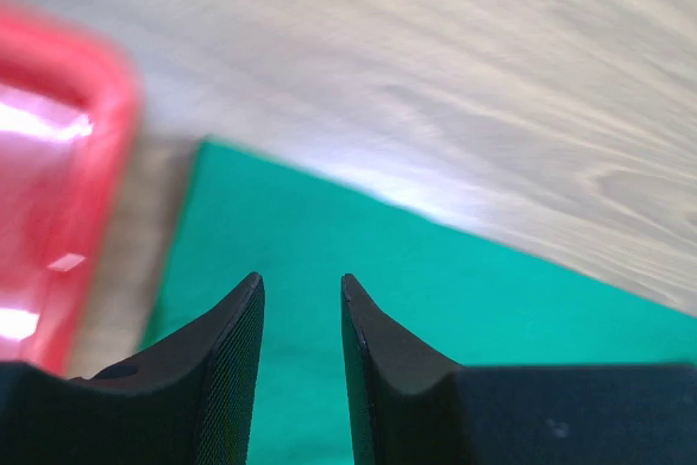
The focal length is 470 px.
So is the green cloth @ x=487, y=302 left of the fingers, or right of them? Return JSON.
Answer:
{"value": "right"}
How far forward must the end effector still travel before its fingertips come level with the green cloth in millimetres? Return JSON.
Answer:
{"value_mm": 82}
